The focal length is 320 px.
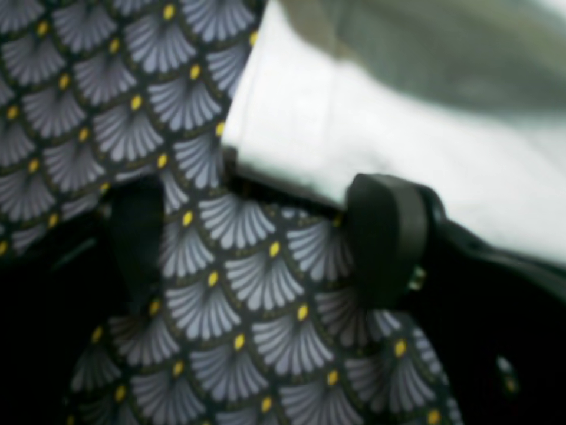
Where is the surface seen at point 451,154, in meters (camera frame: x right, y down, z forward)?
(0.067, -0.023, 0.134)

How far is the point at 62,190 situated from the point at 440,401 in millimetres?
176

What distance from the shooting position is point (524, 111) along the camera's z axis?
0.428 feet

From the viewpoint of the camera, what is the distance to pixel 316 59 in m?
0.13

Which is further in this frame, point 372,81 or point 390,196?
point 372,81

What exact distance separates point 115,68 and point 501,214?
0.17 metres

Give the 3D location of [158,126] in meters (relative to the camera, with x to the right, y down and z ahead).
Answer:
(-0.053, -0.037, 0.133)

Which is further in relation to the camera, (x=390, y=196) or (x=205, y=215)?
(x=205, y=215)

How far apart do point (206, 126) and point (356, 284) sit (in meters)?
0.09

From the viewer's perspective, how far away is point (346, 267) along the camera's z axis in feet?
0.42

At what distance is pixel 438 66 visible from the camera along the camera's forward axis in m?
0.13

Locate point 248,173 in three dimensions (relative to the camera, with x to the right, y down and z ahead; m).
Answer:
(-0.014, -0.015, 0.127)

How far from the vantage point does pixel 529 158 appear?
131 millimetres

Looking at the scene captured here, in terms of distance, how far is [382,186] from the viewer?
0.08m

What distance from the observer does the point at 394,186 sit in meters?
0.08

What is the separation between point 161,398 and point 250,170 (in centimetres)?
10.2

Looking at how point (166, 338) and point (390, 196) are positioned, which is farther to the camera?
point (166, 338)

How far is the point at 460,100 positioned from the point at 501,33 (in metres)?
0.03

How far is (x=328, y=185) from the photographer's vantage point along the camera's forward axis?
127 millimetres

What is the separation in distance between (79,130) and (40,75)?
0.03m

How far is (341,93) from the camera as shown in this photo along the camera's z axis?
0.13 meters
